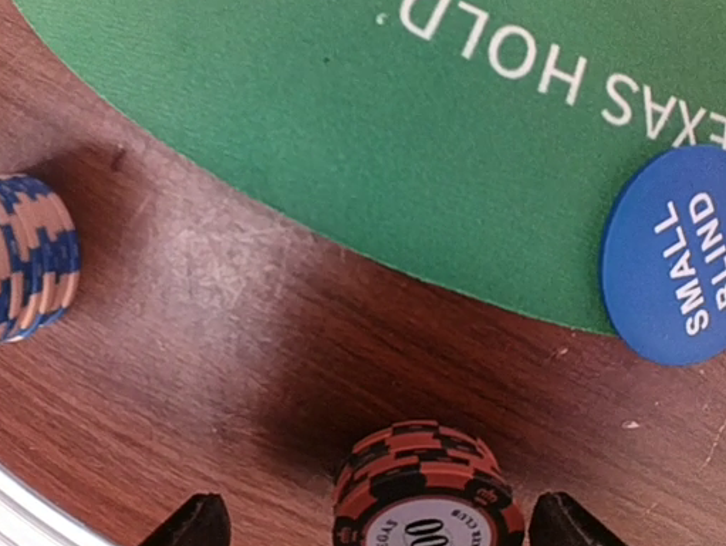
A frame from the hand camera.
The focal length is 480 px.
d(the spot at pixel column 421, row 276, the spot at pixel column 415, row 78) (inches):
1.5
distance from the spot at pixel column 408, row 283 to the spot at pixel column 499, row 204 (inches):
1.0
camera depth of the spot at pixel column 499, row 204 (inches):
3.6
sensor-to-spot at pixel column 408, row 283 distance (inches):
3.9
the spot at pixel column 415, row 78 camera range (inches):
3.4
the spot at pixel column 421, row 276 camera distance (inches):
3.7
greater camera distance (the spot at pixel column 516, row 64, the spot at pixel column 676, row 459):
spot at pixel column 676, row 459
